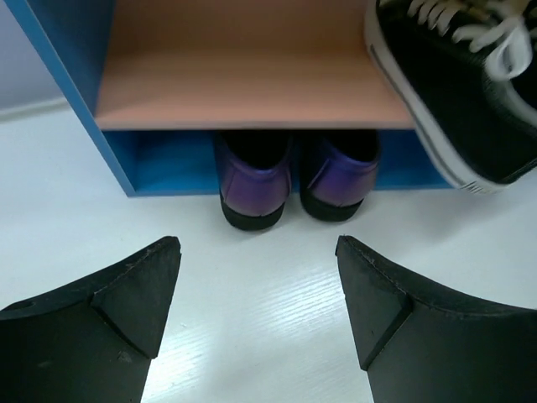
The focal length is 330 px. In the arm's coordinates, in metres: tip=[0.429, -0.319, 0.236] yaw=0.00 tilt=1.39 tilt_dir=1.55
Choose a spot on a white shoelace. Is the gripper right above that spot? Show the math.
White shoelace: at (509, 59)
Where the gripper would land: (242, 322)
Error right in the picture ≈ 0.178 m
Error up in the picture ≈ 0.145 m
Picture right, in the arm's axes = (cos(yaw), sin(yaw)) = (cos(0.00), sin(0.00)) = (1.000, 0.000)
Picture up, in the arm's axes = (-sin(yaw), cos(yaw)) = (0.000, 1.000)
Move = error right · picture right + error up · picture up = 0.178 · (1.000, 0.000) + 0.145 · (0.000, 1.000) = (0.178, 0.145) m
Goal = tip + move = (0.429, -0.319) + (0.178, 0.145) = (0.607, -0.174) m
Length of the move = √(0.178² + 0.145²) = 0.230 m
Lined up (within 0.02 m)? 0.230 ≥ 0.02, so no
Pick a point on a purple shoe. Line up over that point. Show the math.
Purple shoe: at (252, 157)
Where the gripper would land: (242, 322)
Error right in the picture ≈ 0.001 m
Error up in the picture ≈ 0.129 m
Picture right, in the arm's axes = (cos(yaw), sin(yaw)) = (cos(0.00), sin(0.00)) = (1.000, 0.000)
Picture up, in the arm's axes = (-sin(yaw), cos(yaw)) = (0.000, 1.000)
Move = error right · picture right + error up · picture up = 0.001 · (1.000, 0.000) + 0.129 · (0.000, 1.000) = (0.001, 0.129) m
Goal = tip + move = (0.429, -0.319) + (0.001, 0.129) = (0.430, -0.190) m
Length of the move = √(0.001² + 0.129²) = 0.129 m
Already lined up (within 0.02 m)? 0.129 ≥ 0.02, so no
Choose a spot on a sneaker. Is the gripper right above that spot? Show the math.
Sneaker: at (433, 46)
Where the gripper would land: (242, 322)
Error right in the picture ≈ 0.145 m
Error up in the picture ≈ 0.188 m
Picture right, in the arm's axes = (cos(yaw), sin(yaw)) = (cos(0.00), sin(0.00)) = (1.000, 0.000)
Picture up, in the arm's axes = (-sin(yaw), cos(yaw)) = (0.000, 1.000)
Move = error right · picture right + error up · picture up = 0.145 · (1.000, 0.000) + 0.188 · (0.000, 1.000) = (0.145, 0.188) m
Goal = tip + move = (0.429, -0.319) + (0.145, 0.188) = (0.574, -0.131) m
Length of the move = √(0.145² + 0.188²) = 0.237 m
Lined up (within 0.02 m)? 0.237 ≥ 0.02, so no
